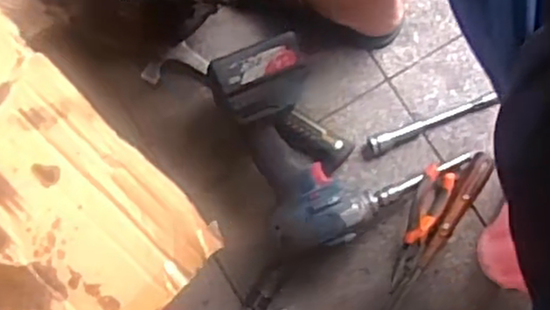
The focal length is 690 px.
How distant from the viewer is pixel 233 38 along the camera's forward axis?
2.934 feet

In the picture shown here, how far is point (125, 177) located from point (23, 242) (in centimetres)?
8.5

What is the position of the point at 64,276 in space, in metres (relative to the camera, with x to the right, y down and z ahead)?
(-0.149, 0.086, 0.494)

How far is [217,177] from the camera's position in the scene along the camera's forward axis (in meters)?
0.866

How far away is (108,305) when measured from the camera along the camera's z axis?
0.491 meters

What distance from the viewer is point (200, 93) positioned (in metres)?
0.877

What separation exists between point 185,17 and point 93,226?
316mm

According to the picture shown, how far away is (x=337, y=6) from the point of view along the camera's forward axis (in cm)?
81.0

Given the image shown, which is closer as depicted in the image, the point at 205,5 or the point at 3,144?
the point at 3,144

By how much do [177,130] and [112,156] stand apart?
1.172 ft

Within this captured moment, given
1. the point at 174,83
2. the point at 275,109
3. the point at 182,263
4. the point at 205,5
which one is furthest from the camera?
the point at 174,83

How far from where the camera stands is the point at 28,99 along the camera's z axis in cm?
51.8

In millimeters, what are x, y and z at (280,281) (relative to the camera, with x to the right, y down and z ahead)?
(6, 148, 810)

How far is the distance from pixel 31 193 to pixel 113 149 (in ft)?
0.217

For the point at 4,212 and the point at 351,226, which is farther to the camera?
the point at 351,226

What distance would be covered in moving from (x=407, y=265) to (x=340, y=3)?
32.0 cm

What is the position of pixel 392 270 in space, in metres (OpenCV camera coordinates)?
(0.142, 0.139, 0.829)

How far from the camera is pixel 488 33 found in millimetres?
488

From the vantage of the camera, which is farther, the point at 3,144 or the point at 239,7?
the point at 239,7

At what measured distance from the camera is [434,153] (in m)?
0.858

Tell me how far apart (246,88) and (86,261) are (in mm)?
338

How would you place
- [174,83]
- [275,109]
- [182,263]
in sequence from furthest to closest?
[174,83] → [275,109] → [182,263]

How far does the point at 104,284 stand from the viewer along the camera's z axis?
1.618 ft
